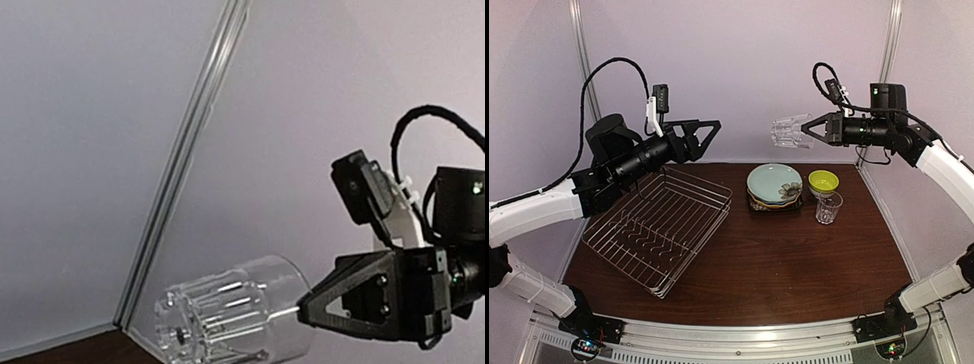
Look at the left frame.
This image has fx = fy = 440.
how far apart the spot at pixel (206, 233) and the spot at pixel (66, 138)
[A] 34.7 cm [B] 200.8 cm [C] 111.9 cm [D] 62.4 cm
A

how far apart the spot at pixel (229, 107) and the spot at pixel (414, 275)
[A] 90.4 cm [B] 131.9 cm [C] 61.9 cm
C

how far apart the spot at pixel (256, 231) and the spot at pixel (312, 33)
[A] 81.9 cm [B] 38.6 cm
B

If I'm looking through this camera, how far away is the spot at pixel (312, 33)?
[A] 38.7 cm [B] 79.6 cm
B

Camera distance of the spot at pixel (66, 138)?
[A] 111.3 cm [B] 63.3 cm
B

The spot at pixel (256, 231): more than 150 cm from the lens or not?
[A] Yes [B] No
B

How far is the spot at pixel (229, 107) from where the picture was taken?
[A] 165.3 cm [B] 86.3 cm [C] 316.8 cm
B

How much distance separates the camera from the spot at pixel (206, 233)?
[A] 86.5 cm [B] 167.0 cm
A

